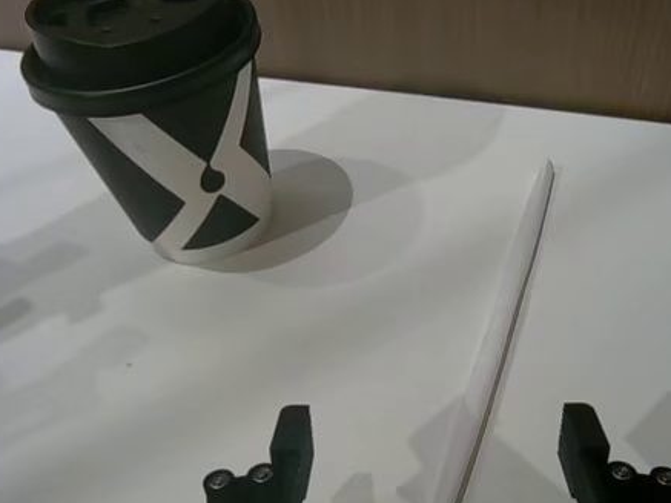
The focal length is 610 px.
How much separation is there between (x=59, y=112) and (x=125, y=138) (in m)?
0.02

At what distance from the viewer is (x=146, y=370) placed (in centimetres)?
24.9

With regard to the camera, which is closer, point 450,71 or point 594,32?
point 594,32

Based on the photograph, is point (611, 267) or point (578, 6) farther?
point (578, 6)

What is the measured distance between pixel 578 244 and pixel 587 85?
114 millimetres

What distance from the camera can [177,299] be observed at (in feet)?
0.90

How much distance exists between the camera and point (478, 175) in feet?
1.01

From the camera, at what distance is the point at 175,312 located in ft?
0.88

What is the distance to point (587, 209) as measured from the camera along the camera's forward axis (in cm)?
28.0

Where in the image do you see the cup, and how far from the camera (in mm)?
(158, 106), 221 mm

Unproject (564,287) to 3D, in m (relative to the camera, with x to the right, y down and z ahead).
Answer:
(0.097, 0.015, 0.248)

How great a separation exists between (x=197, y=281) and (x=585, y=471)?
192mm

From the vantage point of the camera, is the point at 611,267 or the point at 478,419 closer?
the point at 478,419

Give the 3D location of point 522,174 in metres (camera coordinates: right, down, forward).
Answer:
(0.096, -0.040, 0.305)

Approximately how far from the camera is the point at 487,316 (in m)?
0.24

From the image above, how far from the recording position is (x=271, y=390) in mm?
232

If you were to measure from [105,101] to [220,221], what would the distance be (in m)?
0.07

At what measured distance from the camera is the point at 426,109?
362 millimetres

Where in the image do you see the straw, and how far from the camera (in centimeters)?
(510, 305), 24.5 centimeters
